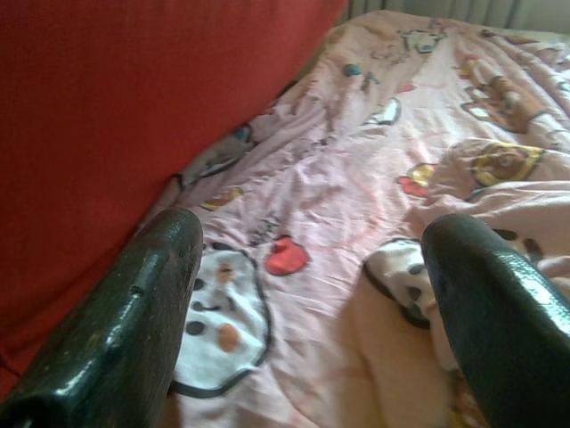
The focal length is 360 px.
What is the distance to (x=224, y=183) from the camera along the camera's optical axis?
61.8cm

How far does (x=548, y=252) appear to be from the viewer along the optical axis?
30.5 centimetres

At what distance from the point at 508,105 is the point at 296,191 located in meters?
0.563

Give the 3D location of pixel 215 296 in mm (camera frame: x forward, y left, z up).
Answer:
(435, 87, -97)

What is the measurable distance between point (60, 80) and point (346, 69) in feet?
2.510

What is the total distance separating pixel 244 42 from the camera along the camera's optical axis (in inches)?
13.99

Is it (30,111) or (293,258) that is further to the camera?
(293,258)

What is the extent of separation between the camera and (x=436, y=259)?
0.306 feet

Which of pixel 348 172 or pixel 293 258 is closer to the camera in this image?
pixel 293 258

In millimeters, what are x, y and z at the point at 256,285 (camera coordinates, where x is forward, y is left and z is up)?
(457, 38, -89)

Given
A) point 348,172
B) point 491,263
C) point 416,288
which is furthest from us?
point 348,172

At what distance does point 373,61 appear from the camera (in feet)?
3.152

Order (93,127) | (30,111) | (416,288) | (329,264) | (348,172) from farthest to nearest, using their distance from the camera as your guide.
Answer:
(348,172) → (329,264) → (416,288) → (93,127) → (30,111)

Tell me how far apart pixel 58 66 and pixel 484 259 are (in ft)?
0.711

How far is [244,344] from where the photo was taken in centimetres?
39.8

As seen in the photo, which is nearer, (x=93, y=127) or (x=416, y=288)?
(x=93, y=127)

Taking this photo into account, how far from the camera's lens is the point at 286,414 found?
1.149ft

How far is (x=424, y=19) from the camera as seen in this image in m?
1.204

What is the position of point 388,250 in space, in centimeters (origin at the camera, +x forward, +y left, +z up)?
(40.9, -11.6, -3.9)

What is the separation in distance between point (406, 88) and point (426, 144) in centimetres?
21.1

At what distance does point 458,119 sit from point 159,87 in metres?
0.673

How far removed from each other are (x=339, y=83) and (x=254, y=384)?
0.679 meters

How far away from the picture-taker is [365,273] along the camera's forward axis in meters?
0.426
